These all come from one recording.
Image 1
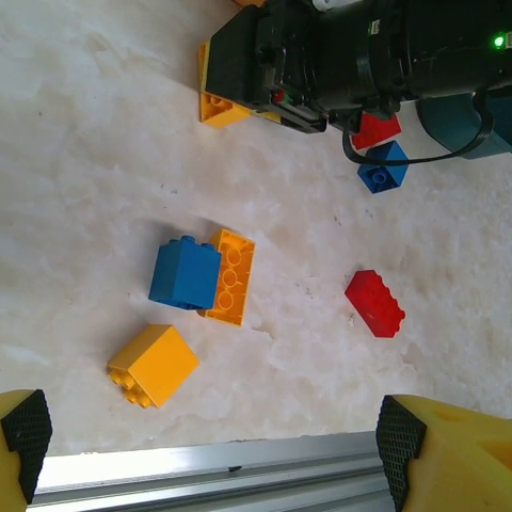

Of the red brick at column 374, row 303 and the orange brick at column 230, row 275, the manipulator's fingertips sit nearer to the orange brick.
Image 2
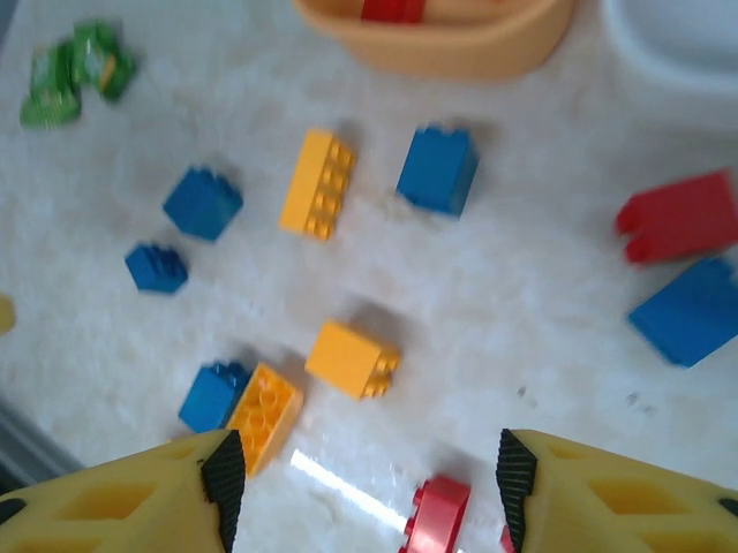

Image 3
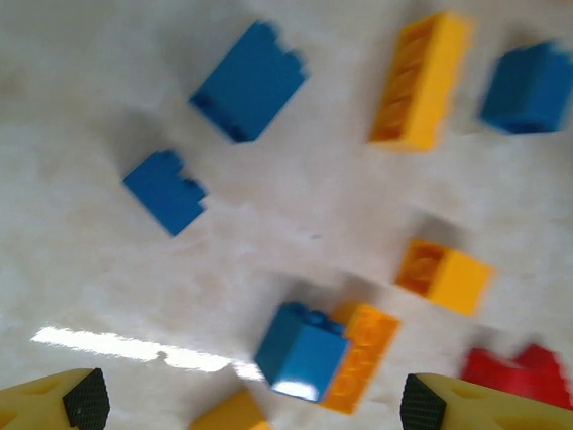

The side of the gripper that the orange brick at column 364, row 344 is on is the right.
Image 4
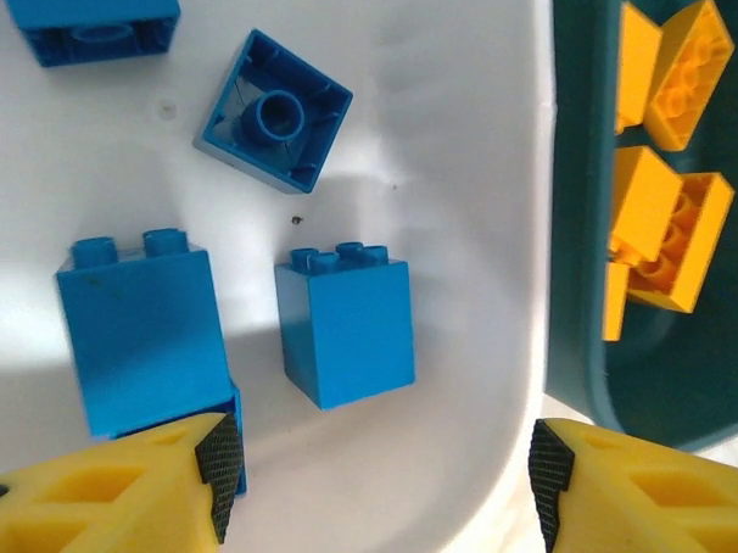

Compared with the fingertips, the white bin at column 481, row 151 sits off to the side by 3 cm to the right.
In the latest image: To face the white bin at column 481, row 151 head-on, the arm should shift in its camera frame up.
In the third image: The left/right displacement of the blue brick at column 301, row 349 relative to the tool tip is 2 cm to the right.
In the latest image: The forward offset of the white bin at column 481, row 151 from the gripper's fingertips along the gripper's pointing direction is 7 cm.
